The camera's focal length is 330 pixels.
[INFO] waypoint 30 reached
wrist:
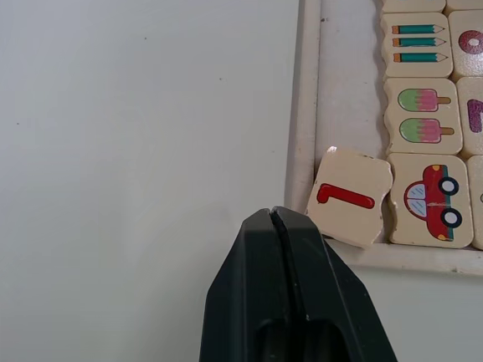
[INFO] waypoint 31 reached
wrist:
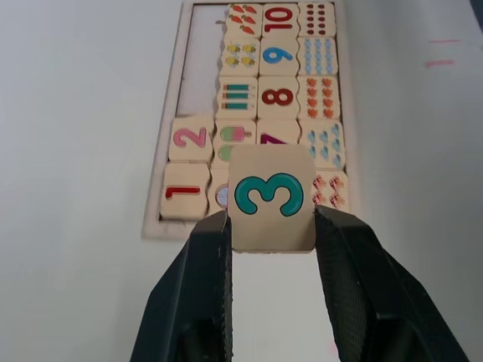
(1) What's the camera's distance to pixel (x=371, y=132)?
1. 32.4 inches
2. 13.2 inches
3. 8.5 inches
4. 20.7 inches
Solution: 3
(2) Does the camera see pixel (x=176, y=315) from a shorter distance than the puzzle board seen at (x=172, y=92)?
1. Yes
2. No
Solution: 1
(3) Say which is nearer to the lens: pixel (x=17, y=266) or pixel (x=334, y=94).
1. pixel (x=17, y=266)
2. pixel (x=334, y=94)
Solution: 1
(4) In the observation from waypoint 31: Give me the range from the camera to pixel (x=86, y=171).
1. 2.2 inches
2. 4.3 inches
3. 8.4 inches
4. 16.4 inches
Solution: 3
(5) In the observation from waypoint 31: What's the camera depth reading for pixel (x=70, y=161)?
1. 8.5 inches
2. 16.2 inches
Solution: 1
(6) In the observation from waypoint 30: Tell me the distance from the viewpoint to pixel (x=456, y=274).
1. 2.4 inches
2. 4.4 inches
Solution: 2
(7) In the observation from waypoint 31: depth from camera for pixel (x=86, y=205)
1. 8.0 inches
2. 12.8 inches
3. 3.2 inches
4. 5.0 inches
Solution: 1
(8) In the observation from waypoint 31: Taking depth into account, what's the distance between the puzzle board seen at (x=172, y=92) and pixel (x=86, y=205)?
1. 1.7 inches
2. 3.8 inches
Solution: 2
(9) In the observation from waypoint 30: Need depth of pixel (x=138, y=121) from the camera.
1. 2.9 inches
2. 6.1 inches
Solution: 2
